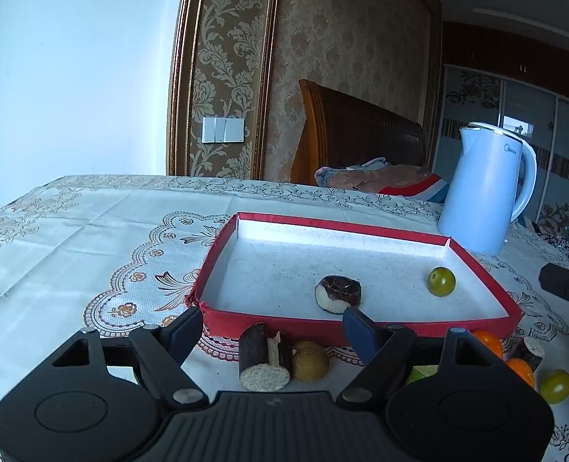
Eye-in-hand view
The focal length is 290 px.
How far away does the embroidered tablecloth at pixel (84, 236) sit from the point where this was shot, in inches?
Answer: 12.7 inches
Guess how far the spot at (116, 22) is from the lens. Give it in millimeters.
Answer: 591 millimeters
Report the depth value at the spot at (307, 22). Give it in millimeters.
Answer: 1114 millimeters
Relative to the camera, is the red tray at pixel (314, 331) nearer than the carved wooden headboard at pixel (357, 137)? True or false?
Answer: True
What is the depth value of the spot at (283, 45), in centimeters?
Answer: 106.7 centimeters
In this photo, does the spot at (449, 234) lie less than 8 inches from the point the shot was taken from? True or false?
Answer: False
